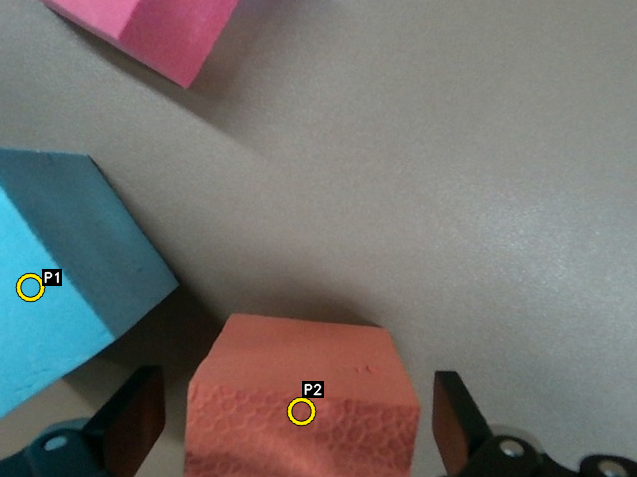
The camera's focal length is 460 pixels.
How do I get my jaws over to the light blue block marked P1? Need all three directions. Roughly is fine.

0.06 m to the left, then 0.05 m up, then 0.05 m back.

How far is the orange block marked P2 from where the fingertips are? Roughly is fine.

0.05 m.

